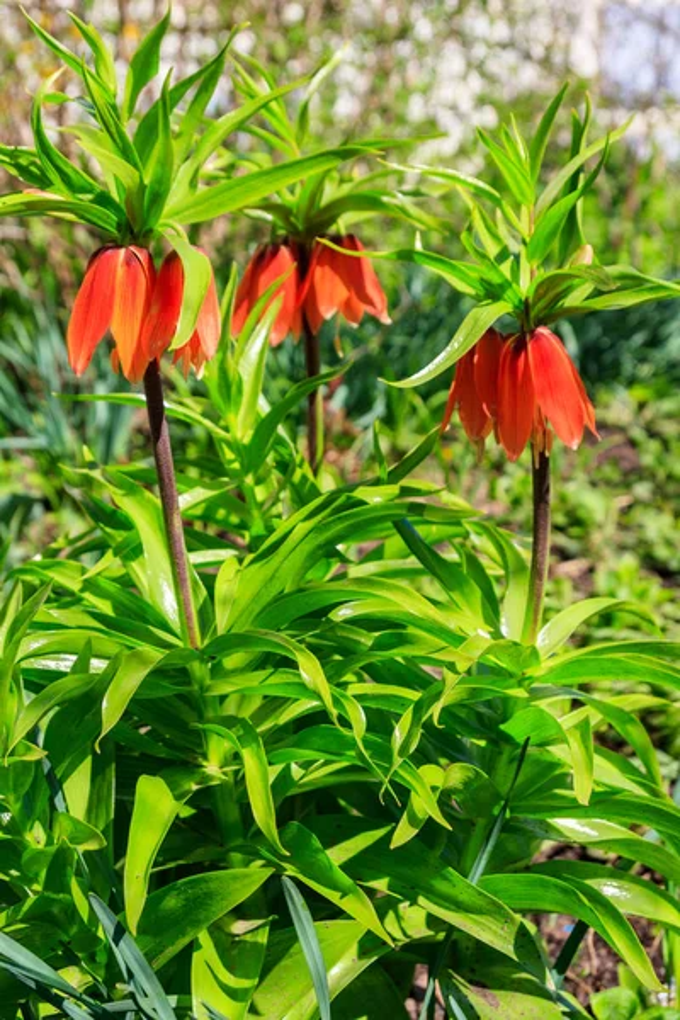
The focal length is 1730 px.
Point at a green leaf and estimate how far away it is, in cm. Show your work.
Position in the image: (420, 881)
Opposite edges: (310, 820), (534, 951)
Size in pixels = √((534 - 310)² + (951 - 820)²) = 259 px
Physical size ≈ 15.0 cm
Distance from the camera = focal length · physical size / size in pixels = 1730 · 15.0 / 259 = 100.2 cm
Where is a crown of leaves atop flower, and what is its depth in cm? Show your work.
Position in the image: (328, 184)
Opposite edges: (233, 58), (420, 228)
Size in pixels = √((420 - 233)² + (228 - 58)²) = 253 px
Physical size ≈ 16.9 cm
Distance from the camera = focal length · physical size / size in pixels = 1730 · 16.9 / 253 = 115.6 cm
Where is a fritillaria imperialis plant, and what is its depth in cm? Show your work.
Position in the image: (301, 245)
Opposite edges: (315, 75), (318, 463)
Size in pixels = √((318 - 315)² + (463 - 75)²) = 388 px
Physical size ≈ 26.5 cm
Distance from the camera = focal length · physical size / size in pixels = 1730 · 26.5 / 388 = 118.2 cm
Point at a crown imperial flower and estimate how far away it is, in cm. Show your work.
Position in the image: (521, 393)
Opposite edges: (456, 376), (594, 412)
Size in pixels = √((594 - 456)² + (412 - 376)²) = 143 px
Physical size ≈ 7.9 cm
Distance from the camera = focal length · physical size / size in pixels = 1730 · 7.9 / 143 = 95.6 cm
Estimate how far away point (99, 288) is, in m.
0.91
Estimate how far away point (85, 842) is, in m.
0.94
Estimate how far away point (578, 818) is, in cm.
101.5
